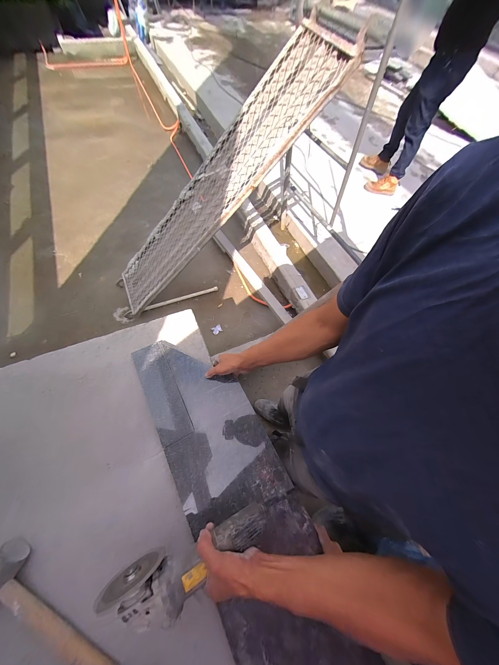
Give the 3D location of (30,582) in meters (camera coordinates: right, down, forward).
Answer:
(-0.449, 0.515, 0.432)

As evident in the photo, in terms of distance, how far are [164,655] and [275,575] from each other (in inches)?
13.93

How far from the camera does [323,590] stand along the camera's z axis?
12.01 inches

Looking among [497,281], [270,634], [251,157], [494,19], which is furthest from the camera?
[494,19]

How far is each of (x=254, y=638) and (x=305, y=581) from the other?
0.275 metres

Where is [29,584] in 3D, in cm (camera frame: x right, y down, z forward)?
(-45.1, 51.7, 43.1)

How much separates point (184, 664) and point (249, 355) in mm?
643

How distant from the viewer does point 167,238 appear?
1428 mm

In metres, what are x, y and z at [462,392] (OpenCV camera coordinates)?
(0.148, 0.042, 0.147)

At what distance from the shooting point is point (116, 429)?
587 millimetres

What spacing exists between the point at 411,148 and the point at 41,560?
3.289 meters

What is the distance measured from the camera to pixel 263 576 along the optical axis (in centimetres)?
34.4

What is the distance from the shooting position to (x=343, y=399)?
28.2 cm

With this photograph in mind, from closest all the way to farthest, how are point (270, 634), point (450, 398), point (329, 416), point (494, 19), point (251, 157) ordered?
point (450, 398)
point (329, 416)
point (270, 634)
point (251, 157)
point (494, 19)

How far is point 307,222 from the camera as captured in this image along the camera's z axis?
2087 millimetres

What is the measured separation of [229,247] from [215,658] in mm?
1914

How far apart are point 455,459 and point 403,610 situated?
26.1cm

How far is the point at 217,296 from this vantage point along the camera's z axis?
1.754 m

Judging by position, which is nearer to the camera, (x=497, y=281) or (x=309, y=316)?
(x=497, y=281)

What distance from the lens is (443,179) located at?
174 mm

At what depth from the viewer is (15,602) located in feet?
1.360

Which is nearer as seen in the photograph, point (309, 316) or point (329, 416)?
point (329, 416)

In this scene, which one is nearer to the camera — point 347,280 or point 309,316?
point 347,280
